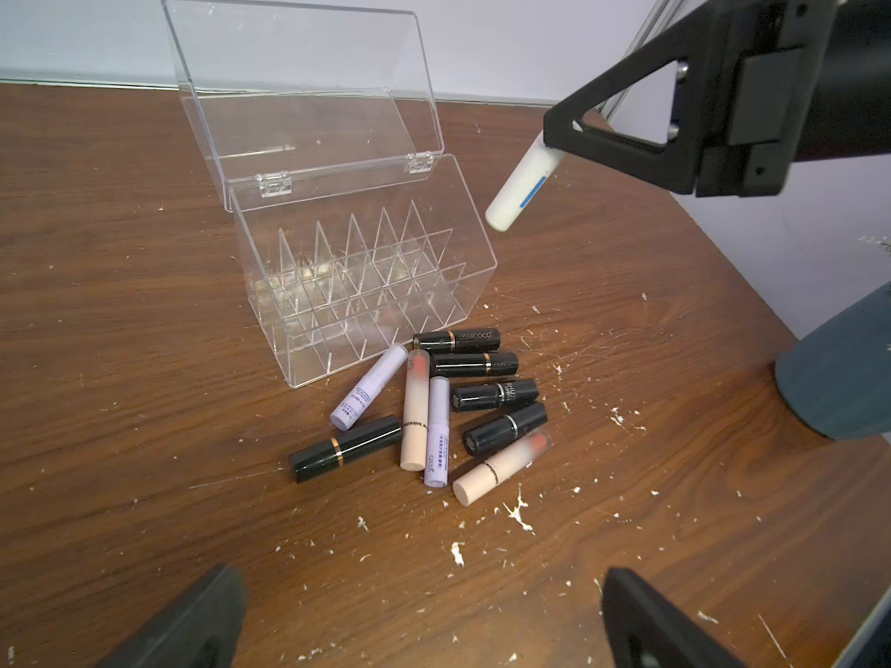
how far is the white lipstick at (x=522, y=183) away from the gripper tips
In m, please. Around 0.207 m, I'd say.
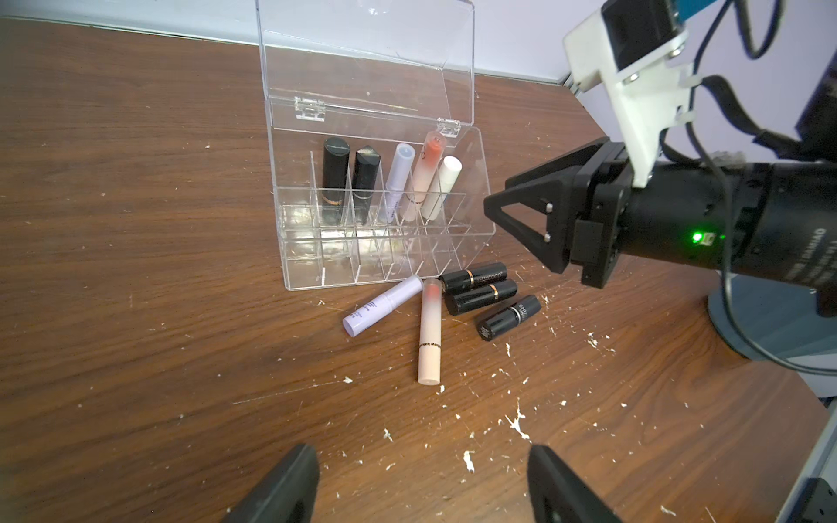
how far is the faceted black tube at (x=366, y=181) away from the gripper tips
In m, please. Around 0.219 m, I'd say.
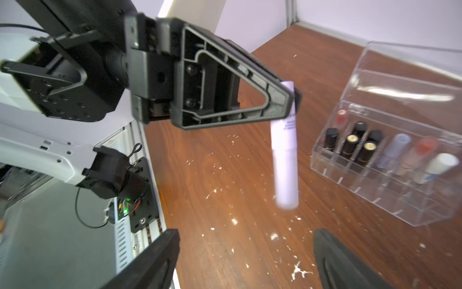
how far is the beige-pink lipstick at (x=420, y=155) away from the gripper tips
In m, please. Around 0.309 m, I'd say.
